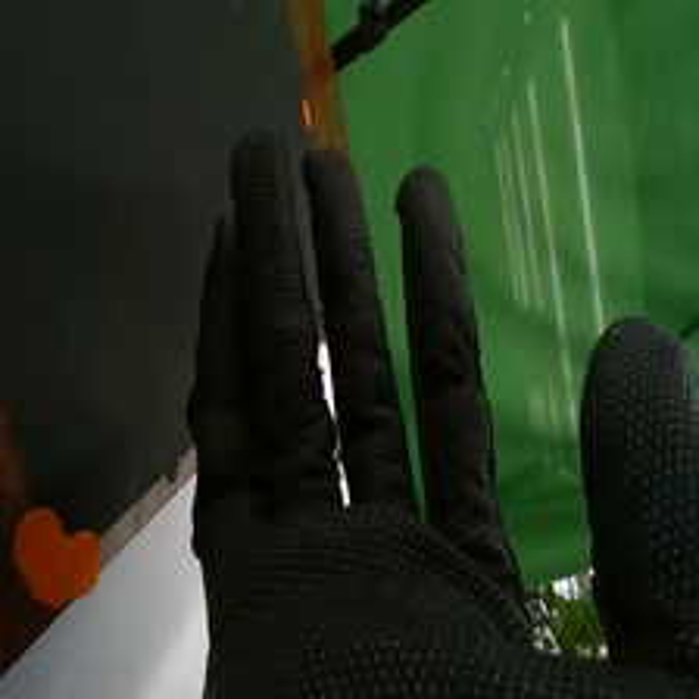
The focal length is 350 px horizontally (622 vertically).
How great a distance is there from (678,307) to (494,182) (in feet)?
1.94

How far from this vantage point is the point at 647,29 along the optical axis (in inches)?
40.53

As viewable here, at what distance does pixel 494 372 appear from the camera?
1.29m

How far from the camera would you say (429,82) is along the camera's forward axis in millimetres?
1270

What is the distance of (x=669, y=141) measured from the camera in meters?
1.04

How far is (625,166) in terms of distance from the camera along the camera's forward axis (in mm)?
1091

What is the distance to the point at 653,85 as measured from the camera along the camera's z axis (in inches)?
40.97

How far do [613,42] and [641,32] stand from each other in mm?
67

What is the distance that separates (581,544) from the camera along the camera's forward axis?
119.8 centimetres

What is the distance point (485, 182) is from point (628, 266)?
0.47 metres

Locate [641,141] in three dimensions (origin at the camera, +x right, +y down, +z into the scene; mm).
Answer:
(882, -353, 1069)

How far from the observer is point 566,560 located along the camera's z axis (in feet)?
3.99

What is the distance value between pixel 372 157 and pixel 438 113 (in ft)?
0.82

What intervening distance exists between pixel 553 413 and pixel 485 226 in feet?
1.45

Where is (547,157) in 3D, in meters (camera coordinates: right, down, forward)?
(0.644, -0.353, 1.159)

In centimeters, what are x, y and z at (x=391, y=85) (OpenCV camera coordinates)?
(14.2, -54.1, 129.3)

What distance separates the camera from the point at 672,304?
42.84 inches

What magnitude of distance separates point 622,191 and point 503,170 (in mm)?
354
